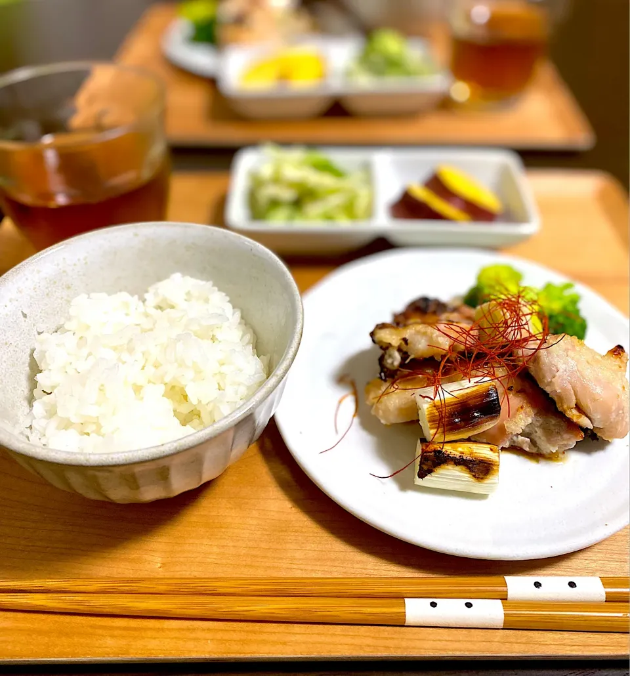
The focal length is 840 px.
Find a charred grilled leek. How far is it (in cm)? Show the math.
Pixel: (457, 409)
Edge pixels: (419, 418), (499, 400)
Span in the image = sqrt((499 - 419)**2 + (418 - 400)**2) = 82 px
Actual span ~ 3.7 cm
Distance from the camera = focal length * actual span / span in the image = 840 * 3.7 / 82 = 37.9 cm
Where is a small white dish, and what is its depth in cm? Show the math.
Pixel: (384, 195)
Edge pixels: (225, 211), (531, 195)
Span in the image = sqrt((531 - 225)**2 + (211 - 195)**2) = 306 px
Actual span ~ 19.7 cm
Distance from the camera = focal length * actual span / span in the image = 840 * 19.7 / 306 = 54.1 cm
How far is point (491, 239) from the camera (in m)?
0.517
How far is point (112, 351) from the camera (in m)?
0.382
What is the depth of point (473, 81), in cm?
70.9
